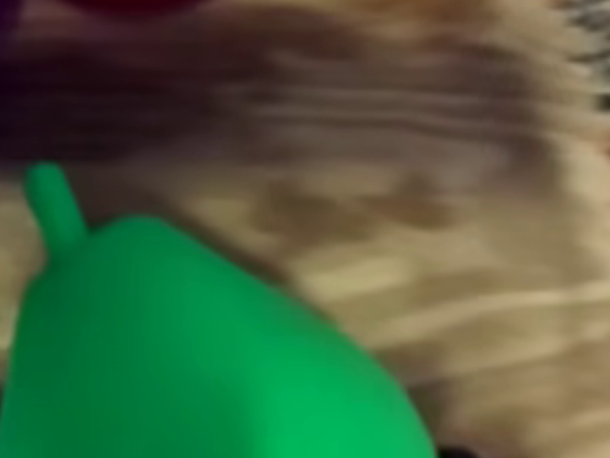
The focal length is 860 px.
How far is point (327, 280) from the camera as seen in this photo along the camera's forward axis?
0.18m

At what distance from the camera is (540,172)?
18.7 cm

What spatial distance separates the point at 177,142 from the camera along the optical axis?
6.73 inches

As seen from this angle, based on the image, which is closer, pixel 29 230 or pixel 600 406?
pixel 29 230

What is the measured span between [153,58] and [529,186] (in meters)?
0.09

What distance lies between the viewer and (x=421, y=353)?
180 mm

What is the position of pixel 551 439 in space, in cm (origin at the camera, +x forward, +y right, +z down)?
(18.3, 5.6, 4.7)

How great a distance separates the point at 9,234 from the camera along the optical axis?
0.16 meters

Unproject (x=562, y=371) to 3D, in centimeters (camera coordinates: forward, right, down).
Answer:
(18.5, 5.8, 3.1)

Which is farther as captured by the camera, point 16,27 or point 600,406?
point 600,406

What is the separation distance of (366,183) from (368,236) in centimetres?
1.1

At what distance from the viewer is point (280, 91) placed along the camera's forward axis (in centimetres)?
17.6

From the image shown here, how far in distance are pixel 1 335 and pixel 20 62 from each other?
0.180 ft

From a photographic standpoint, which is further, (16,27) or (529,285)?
(529,285)

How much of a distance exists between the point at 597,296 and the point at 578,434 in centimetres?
3.2

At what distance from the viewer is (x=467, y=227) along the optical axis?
184mm

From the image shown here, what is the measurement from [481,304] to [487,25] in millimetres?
62

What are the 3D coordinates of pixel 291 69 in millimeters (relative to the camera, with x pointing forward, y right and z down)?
(177, -3, -33)

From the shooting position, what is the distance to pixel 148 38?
0.17 m

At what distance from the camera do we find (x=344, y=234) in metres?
0.18

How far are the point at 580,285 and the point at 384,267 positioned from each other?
47 millimetres
